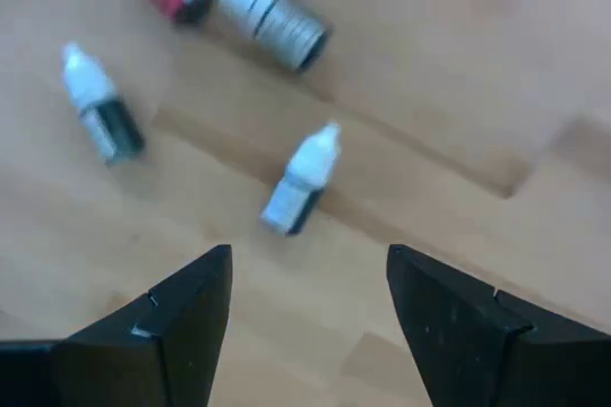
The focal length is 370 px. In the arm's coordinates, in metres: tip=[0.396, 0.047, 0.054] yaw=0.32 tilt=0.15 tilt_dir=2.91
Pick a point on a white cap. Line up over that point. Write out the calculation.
White cap: at (313, 162)
Where the gripper would land: (324, 207)
Offset right in the picture ≈ -0.004 m
Offset up in the picture ≈ 0.022 m
Picture right, in the arm's axes = (cos(yaw), sin(yaw)) = (cos(0.32), sin(0.32)) = (0.949, 0.315)
Picture up, in the arm's axes = (-sin(yaw), cos(yaw)) = (-0.315, 0.949)
Move = offset right × picture right + offset up × picture up = -0.004 × (0.949, 0.315) + 0.022 × (-0.315, 0.949) = (-0.011, 0.020) m
New position = tip + move = (0.396, 0.047) + (-0.011, 0.020) = (0.385, 0.067) m
Length of the move = √((-0.011)² + 0.020²) = 0.023 m
Lined up already (within 0.02 m)? 0.023 ≥ 0.02, so no
